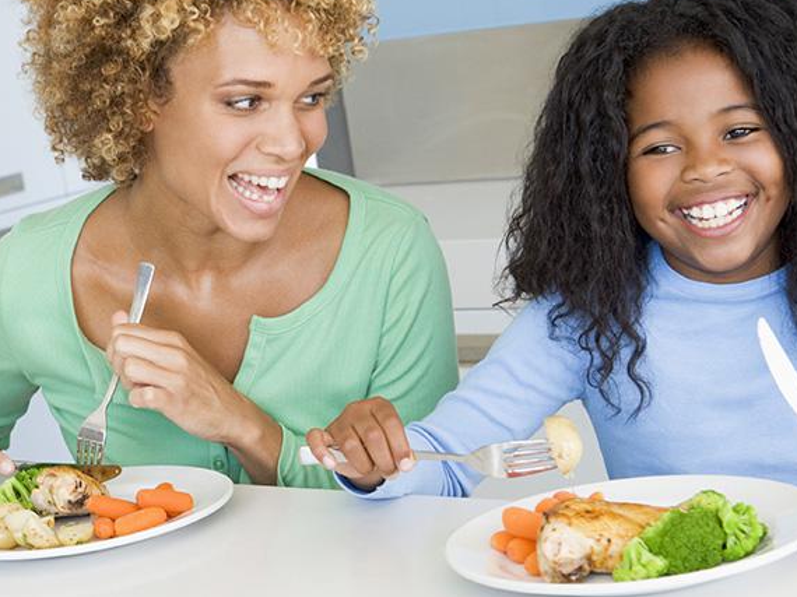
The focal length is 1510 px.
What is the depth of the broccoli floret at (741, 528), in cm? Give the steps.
Endpoints: (739, 501), (739, 560)
Real size ~ 4.2 cm
Apparent size = 560 - 501 = 59 px
Depth = focal length * real size / apparent size = 1510 * 4.2 / 59 = 107.5 cm
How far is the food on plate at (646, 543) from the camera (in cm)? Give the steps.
Endpoints: (490, 542), (767, 538)
Real size ~ 19.7 cm
Apparent size = sqrt((767 - 490)**2 + (542 - 538)**2) = 277 px
Depth = focal length * real size / apparent size = 1510 * 19.7 / 277 = 107.4 cm
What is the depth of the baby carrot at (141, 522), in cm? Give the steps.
Endpoints: (113, 527), (166, 512)
Real size ~ 4.8 cm
Apparent size = sqrt((166 - 113)**2 + (527 - 512)**2) = 55 px
Depth = focal length * real size / apparent size = 1510 * 4.8 / 55 = 131.8 cm
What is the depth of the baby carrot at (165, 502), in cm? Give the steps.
Endpoints: (138, 492), (192, 509)
Real size ~ 5.1 cm
Apparent size = sqrt((192 - 138)**2 + (509 - 492)**2) = 57 px
Depth = focal length * real size / apparent size = 1510 * 5.1 / 57 = 135.1 cm
